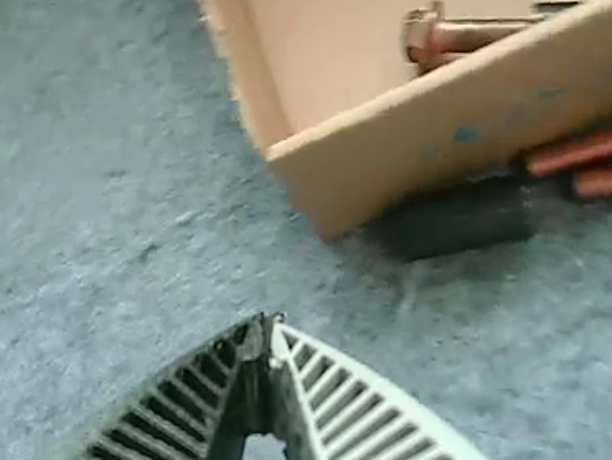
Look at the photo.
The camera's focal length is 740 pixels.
> What's the depth to the loose sleeve at pixel column 456, row 220?
About 196 millimetres from the camera.
> distance the spot at column 593, row 140 and the loose sleeve at pixel column 456, row 220
~43 millimetres
> The spot at column 30, row 396 is how far from the camera?
Around 236 millimetres.
> Estimate how far from the lens the spot at column 111, row 444 is.
Somewhere near 96 millimetres.
> How far off is the spot at column 388, row 353 from whoever took this picture?
Estimated at 202 millimetres.
